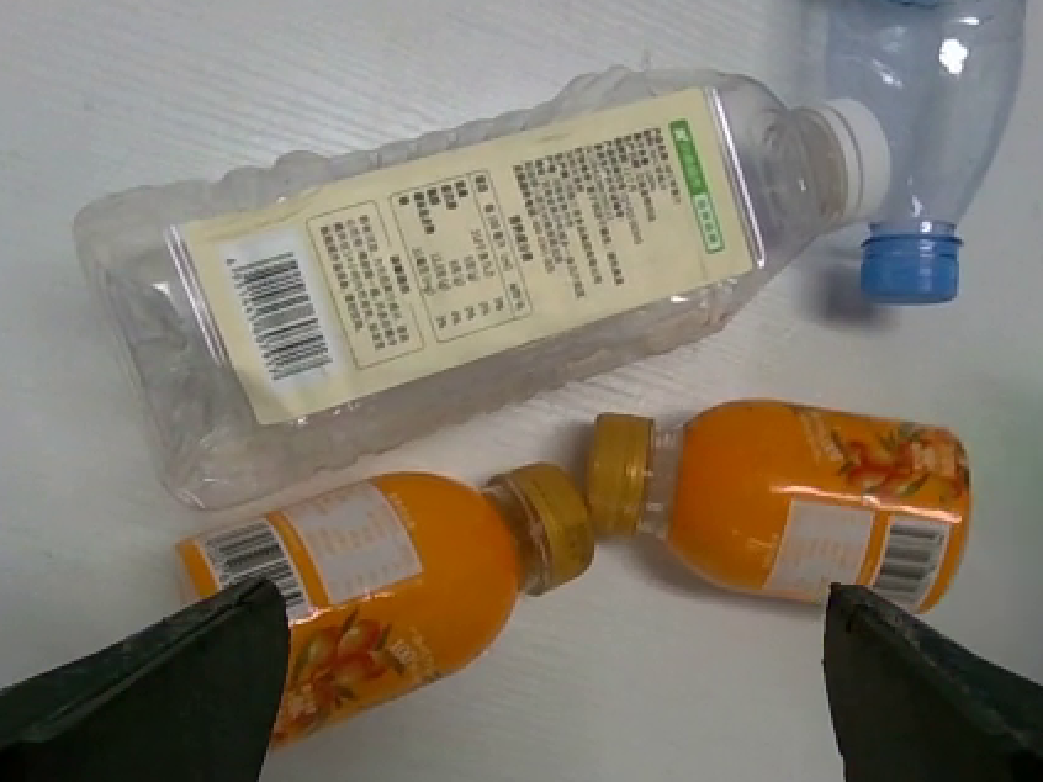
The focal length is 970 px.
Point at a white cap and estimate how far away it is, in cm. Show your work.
Pixel: (864, 146)
Endpoints: (843, 99), (873, 213)
Span in pixels = sqrt((873 - 843)^2 + (213 - 99)^2) = 118 px
True span: about 3.6 cm
Depth = focal length * true span / span in pixels = 970 * 3.6 / 118 = 29.6 cm
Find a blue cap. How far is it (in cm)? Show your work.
Pixel: (908, 270)
Endpoints: (861, 270), (957, 270)
Span in pixels = 957 - 861 = 96 px
True span: about 3.1 cm
Depth = focal length * true span / span in pixels = 970 * 3.1 / 96 = 31.3 cm
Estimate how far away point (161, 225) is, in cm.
22.3
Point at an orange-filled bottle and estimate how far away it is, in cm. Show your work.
Pixel: (403, 571)
Endpoints: (361, 484), (440, 675)
Span in pixels = sqrt((440 - 361)^2 + (675 - 484)^2) = 207 px
True span: about 5.8 cm
Depth = focal length * true span / span in pixels = 970 * 5.8 / 207 = 27.2 cm
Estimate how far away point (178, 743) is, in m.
0.111
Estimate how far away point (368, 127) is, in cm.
30.9
